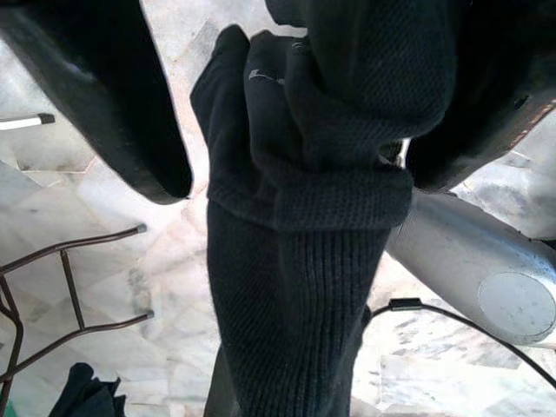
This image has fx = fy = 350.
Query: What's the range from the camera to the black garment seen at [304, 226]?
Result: Estimated at 6.6 cm.
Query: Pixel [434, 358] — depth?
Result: Depth: 121.0 cm.
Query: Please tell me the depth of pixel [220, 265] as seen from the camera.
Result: I'd say 9.4 cm.
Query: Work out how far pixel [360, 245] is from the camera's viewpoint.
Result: It's about 6.6 cm away.
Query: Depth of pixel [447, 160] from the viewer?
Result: Roughly 7.9 cm.
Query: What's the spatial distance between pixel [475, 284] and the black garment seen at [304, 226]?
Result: approx 25.6 cm
